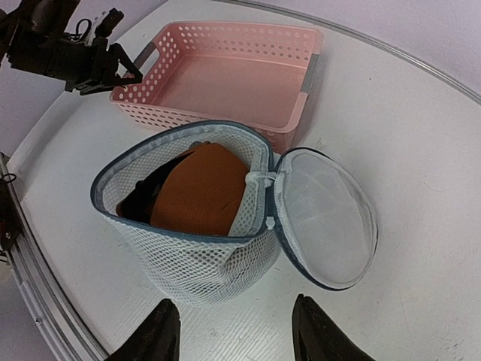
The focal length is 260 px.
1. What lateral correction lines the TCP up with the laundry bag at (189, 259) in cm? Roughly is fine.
My estimate is 4 cm left.
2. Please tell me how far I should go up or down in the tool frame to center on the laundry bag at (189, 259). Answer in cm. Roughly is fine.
Shift 5 cm down.
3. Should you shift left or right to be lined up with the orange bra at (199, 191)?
The orange bra at (199, 191)? left.
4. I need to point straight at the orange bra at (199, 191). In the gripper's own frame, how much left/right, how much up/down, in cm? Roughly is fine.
The gripper should go 3 cm left and 2 cm down.
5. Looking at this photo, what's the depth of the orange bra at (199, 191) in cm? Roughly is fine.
I'd say 23 cm.
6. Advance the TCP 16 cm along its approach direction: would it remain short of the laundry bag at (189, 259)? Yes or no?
No.
